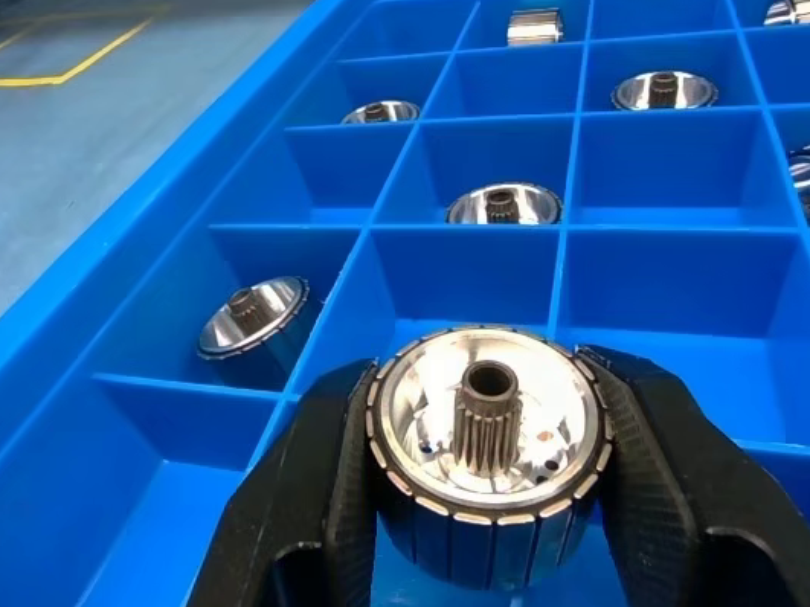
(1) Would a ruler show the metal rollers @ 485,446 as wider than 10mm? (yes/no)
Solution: Yes.
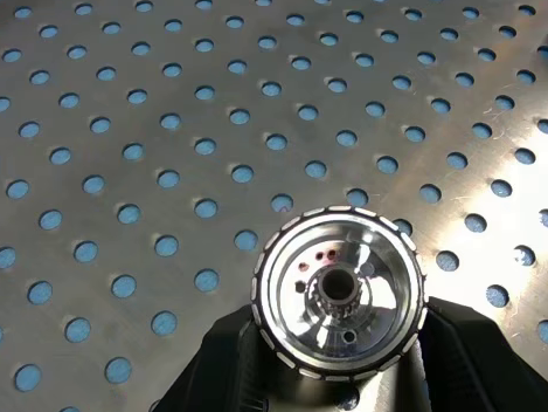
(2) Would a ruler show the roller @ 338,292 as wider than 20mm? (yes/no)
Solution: Yes.
